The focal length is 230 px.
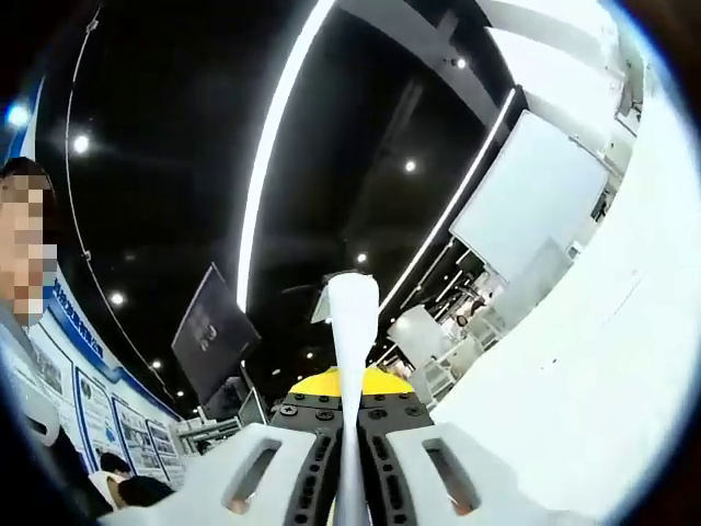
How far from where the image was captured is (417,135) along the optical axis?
2634 mm

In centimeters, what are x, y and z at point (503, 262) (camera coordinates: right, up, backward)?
(77.7, 2.1, -99.4)

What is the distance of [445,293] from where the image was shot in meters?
6.19

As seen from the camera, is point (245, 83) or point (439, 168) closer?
point (245, 83)

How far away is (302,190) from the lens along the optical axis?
8.099 ft

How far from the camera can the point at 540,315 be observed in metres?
0.55

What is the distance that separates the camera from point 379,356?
5.75 m

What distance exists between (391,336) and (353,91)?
5552mm

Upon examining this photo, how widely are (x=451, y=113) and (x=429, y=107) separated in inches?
18.84

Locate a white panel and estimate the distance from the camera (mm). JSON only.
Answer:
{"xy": [526, 208], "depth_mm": 885}

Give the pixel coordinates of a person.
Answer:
(26, 285)

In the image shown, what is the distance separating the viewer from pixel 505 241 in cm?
98.0

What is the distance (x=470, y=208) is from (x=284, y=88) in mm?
1434

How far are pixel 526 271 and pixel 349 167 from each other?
2.26 metres

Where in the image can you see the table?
(593, 395)

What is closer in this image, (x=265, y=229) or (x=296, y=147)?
(x=296, y=147)

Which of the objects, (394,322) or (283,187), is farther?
(394,322)

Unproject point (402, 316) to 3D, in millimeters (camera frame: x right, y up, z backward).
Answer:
(1415, -1362, -6132)

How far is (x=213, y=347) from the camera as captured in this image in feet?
2.45

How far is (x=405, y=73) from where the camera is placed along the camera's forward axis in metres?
1.90
